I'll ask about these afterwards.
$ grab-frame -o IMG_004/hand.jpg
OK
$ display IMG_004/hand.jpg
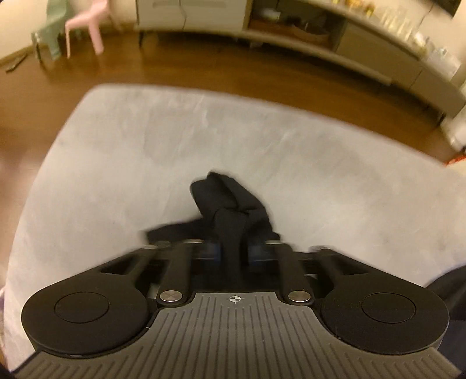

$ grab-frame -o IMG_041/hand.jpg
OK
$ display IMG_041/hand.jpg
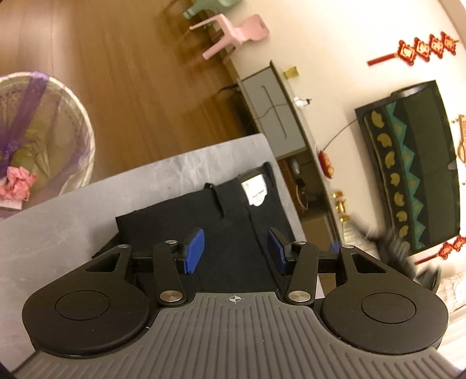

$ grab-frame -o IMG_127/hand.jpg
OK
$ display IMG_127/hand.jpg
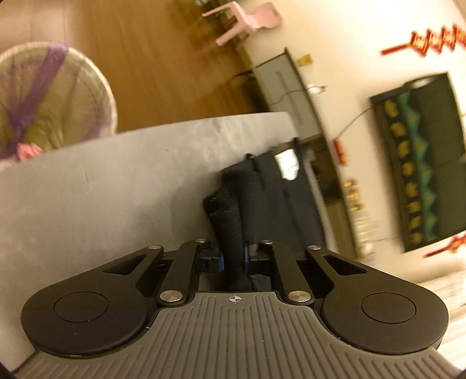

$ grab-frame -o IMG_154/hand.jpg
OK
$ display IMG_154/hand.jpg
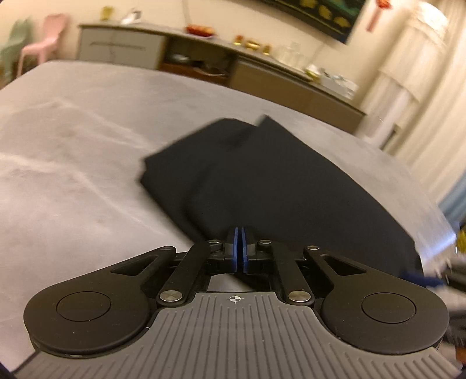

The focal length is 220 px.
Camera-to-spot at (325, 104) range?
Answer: 150.4 centimetres.
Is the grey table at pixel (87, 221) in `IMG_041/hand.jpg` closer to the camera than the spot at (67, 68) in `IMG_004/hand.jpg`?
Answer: Yes.
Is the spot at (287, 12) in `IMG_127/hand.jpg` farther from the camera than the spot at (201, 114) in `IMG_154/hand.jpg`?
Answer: Yes.
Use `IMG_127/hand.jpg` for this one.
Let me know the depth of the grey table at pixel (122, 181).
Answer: 13.8 centimetres.
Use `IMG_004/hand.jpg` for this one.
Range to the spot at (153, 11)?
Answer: 87.4 centimetres.
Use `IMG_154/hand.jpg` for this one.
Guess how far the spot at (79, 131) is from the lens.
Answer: 21.1 centimetres.
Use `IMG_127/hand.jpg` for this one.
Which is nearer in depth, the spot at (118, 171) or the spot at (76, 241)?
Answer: The spot at (76, 241).
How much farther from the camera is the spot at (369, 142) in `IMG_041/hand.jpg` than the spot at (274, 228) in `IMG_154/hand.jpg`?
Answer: 130.7 centimetres.
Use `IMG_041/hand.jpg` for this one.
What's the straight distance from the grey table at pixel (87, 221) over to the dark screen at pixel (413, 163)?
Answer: 195.2 centimetres.
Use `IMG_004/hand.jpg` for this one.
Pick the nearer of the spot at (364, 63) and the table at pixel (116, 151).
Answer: The table at pixel (116, 151).
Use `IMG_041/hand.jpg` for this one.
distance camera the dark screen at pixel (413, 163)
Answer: 133.3 centimetres.
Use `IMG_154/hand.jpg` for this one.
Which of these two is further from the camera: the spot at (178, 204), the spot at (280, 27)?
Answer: The spot at (280, 27).
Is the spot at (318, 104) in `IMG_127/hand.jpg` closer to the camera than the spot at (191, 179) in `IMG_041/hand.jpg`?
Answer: No.
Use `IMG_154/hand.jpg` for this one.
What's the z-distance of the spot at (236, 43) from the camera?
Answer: 144.3 centimetres.
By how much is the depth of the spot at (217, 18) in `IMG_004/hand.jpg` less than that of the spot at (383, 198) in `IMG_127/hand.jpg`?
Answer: 70.9 centimetres.
